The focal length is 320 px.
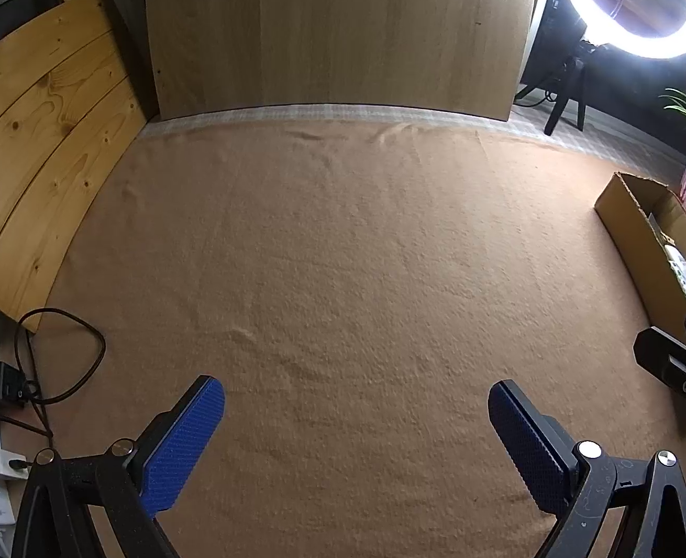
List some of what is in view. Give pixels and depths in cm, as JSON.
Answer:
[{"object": "brown blanket", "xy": [356, 266], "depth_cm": 27.1}]

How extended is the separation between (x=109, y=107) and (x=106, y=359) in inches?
14.27

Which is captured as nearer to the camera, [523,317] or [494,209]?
[523,317]

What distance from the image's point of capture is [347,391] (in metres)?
0.215

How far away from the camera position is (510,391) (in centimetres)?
9.2

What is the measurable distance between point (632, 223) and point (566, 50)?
34.4 centimetres

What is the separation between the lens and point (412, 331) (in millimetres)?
240

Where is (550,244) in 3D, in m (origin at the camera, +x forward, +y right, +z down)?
(0.293, 0.222, -0.038)

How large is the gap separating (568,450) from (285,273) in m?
0.237

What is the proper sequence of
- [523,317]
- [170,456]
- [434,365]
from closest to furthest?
[170,456], [434,365], [523,317]

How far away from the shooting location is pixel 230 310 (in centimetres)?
24.7

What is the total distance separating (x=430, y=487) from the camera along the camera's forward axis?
0.178 meters

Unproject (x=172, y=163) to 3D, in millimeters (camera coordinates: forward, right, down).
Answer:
(350, -218, -147)

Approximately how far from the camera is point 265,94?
1.342 feet

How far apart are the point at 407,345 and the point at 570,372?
15.0 cm

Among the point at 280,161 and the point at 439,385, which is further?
the point at 280,161

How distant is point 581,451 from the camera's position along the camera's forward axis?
5.6cm

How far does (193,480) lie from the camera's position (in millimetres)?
175
